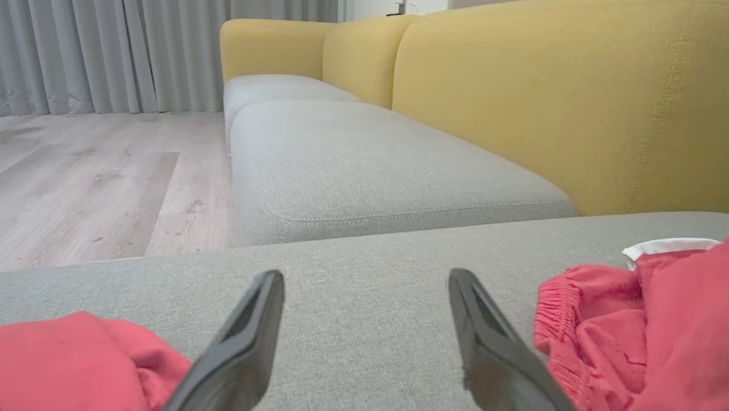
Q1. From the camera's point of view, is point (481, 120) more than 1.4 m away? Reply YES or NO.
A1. NO

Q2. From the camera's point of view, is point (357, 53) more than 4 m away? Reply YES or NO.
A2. NO

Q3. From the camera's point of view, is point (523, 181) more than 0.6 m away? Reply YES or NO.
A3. YES

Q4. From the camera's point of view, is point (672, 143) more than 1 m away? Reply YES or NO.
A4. NO

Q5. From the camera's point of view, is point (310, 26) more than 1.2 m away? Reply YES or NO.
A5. YES

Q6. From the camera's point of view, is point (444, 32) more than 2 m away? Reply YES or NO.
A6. NO

